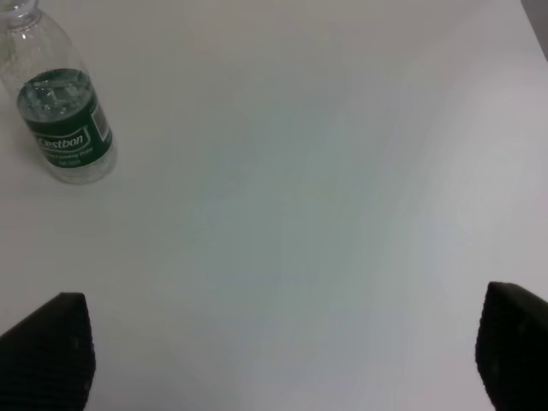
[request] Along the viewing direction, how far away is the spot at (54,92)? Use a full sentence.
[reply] Seen from the camera, the spot at (54,92) lies at a depth of 34.5 cm.
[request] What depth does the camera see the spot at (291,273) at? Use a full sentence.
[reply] From where the picture was taken, the spot at (291,273) is about 38.7 cm away.
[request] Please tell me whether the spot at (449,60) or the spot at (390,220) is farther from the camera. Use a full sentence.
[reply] Between the spot at (449,60) and the spot at (390,220), the greater distance from the camera belongs to the spot at (449,60).
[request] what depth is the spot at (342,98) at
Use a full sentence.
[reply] From the lens, the spot at (342,98) is about 50.5 cm away.
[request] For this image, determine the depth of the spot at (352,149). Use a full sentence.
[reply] The spot at (352,149) lies at roughly 46.7 cm from the camera.
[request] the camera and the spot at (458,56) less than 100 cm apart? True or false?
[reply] true
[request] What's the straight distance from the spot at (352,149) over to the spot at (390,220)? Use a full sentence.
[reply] Taking depth into account, the spot at (352,149) and the spot at (390,220) are 8.1 cm apart.
